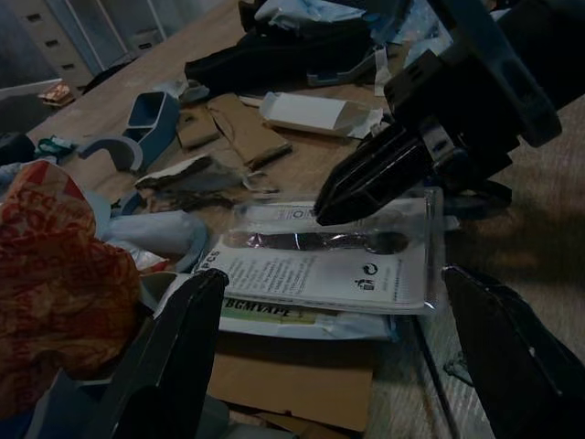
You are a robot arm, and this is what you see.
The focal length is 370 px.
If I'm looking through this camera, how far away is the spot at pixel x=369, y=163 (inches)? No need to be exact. 8
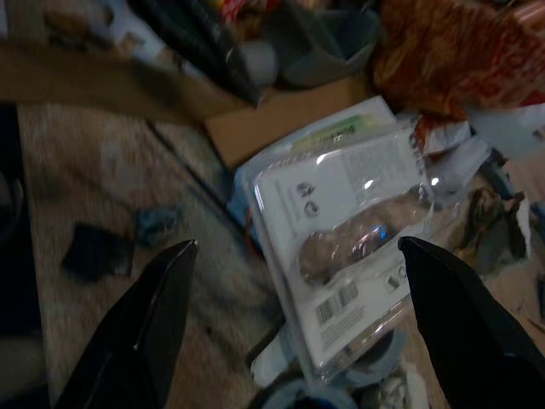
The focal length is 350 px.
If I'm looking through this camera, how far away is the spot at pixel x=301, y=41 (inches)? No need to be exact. 8
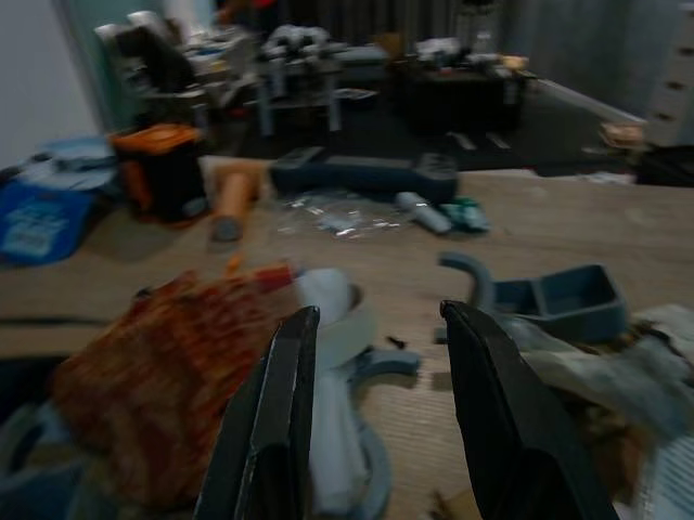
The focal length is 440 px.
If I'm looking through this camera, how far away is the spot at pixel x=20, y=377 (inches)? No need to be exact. 9
